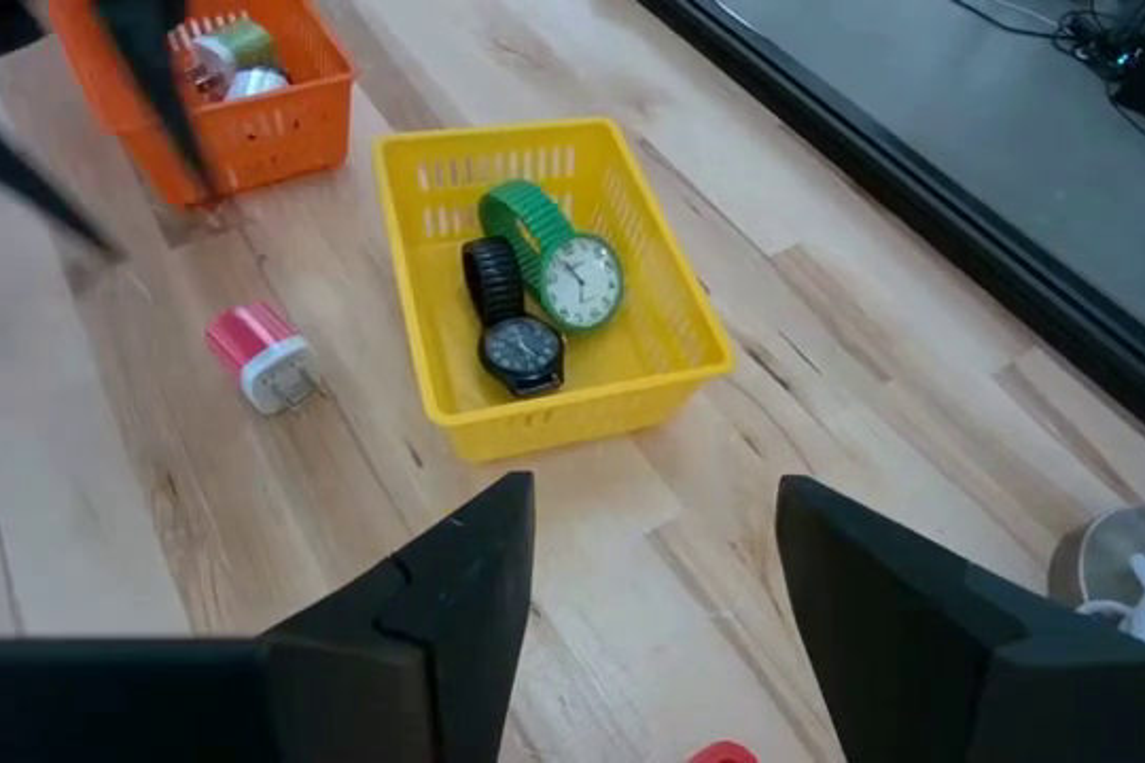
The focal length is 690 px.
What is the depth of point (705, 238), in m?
0.374
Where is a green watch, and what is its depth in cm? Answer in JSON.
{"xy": [548, 251], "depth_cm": 30.0}
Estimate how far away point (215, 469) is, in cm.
26.6
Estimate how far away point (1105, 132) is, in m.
2.151
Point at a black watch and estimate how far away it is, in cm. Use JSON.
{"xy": [507, 321], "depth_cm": 30.2}
